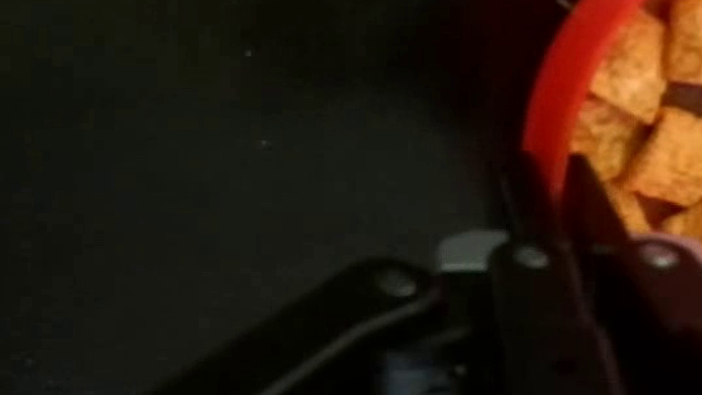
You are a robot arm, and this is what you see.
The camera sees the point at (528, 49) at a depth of 0.19 meters.
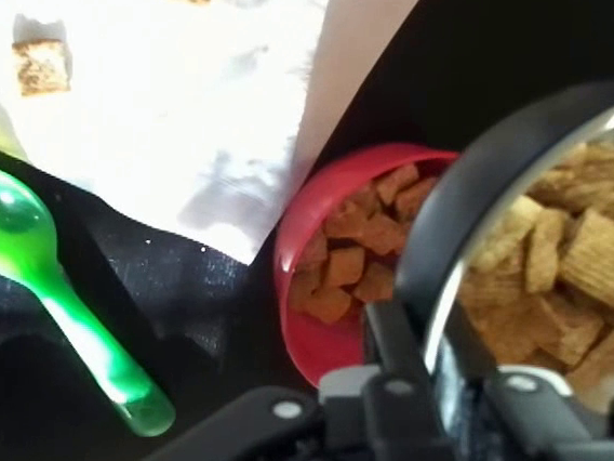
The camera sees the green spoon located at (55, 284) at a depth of 0.31 meters.
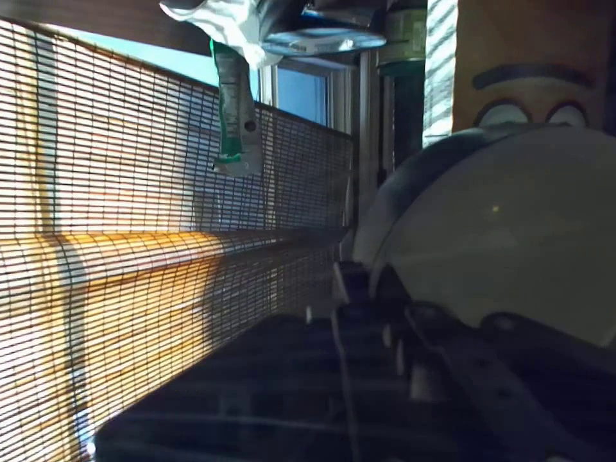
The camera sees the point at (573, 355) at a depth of 0.11 meters.
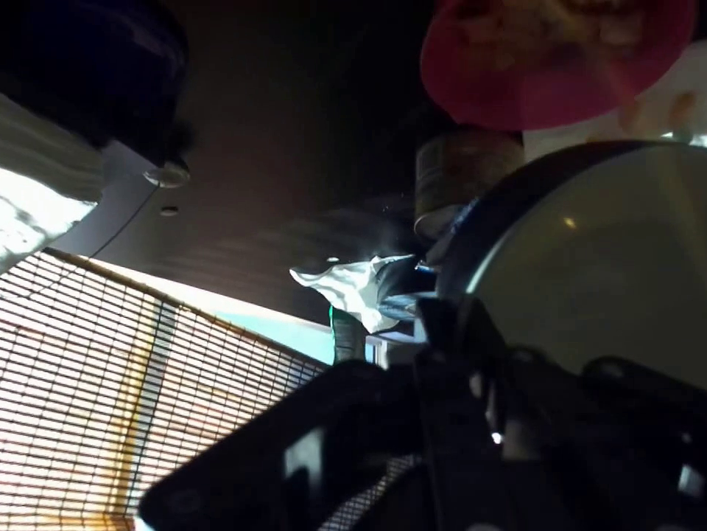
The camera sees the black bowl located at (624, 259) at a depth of 0.18 meters.
